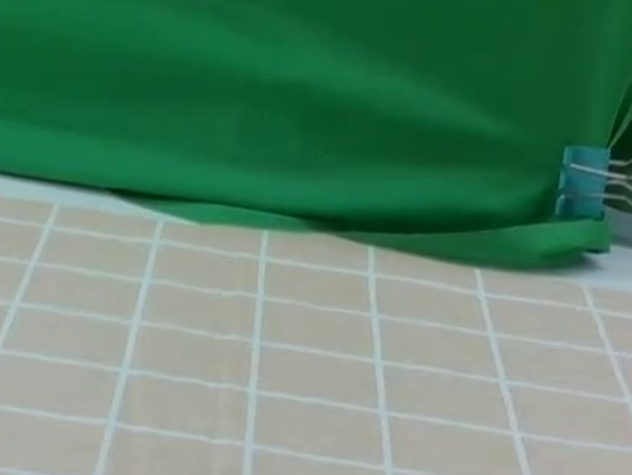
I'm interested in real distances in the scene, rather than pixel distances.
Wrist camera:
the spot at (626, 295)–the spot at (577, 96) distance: 0.087 metres
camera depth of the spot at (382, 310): 0.556 metres
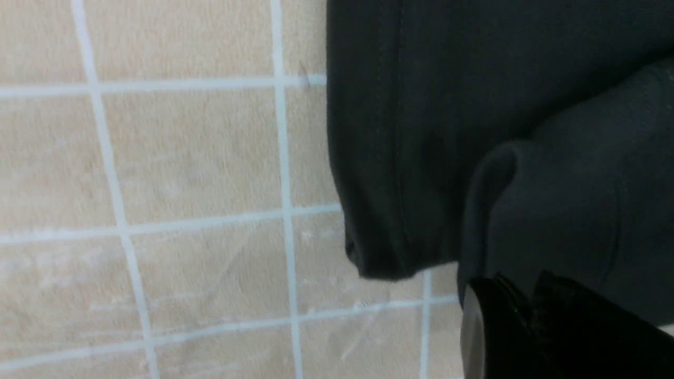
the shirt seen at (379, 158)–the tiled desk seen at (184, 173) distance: 0.060 metres
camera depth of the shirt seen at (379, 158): 0.153 metres
